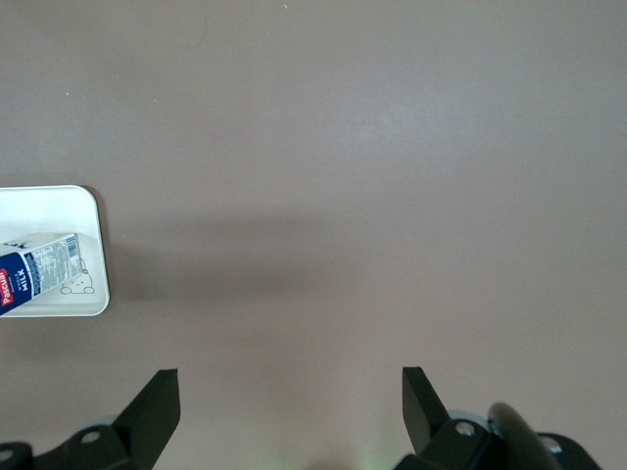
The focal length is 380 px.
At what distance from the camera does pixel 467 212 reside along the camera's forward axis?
22.95 inches

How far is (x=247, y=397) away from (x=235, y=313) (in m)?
0.16

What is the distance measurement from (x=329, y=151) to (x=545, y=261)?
380 mm

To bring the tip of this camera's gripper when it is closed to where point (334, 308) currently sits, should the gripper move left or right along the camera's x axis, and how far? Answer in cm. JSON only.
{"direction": "right", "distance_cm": 4.1}

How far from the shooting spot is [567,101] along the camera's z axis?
0.54 metres

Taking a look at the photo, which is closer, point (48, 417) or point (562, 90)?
point (562, 90)

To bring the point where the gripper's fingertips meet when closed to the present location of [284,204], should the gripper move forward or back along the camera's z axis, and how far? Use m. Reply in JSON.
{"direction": "forward", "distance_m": 0.431}

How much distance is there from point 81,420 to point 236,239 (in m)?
0.46

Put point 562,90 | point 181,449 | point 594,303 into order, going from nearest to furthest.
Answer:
point 562,90 < point 594,303 < point 181,449

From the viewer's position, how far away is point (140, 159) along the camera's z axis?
592mm

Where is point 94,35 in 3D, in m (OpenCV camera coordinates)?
(-0.330, -0.300, 0.560)

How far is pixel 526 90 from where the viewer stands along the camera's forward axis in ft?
1.78

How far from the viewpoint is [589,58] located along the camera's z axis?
1.742ft

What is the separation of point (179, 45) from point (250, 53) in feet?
0.35

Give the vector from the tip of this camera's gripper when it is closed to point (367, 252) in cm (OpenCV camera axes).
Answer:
(9.3, -3.5, 43.9)

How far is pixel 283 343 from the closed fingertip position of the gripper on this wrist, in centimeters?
49.4

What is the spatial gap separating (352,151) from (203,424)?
546 millimetres

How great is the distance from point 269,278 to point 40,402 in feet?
1.62

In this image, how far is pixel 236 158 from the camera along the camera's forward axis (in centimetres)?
58.4

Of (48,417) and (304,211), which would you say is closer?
(304,211)

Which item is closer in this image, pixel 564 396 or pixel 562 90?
pixel 562 90

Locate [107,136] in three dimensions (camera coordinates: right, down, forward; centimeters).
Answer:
(-32.6, -15.6, 58.8)

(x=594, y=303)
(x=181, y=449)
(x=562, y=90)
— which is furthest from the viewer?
(x=181, y=449)

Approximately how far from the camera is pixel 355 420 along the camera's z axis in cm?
66.3

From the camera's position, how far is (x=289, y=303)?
2.055ft

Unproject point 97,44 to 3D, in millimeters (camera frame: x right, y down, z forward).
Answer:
(-327, -288, 562)

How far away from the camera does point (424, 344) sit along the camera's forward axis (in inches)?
24.74
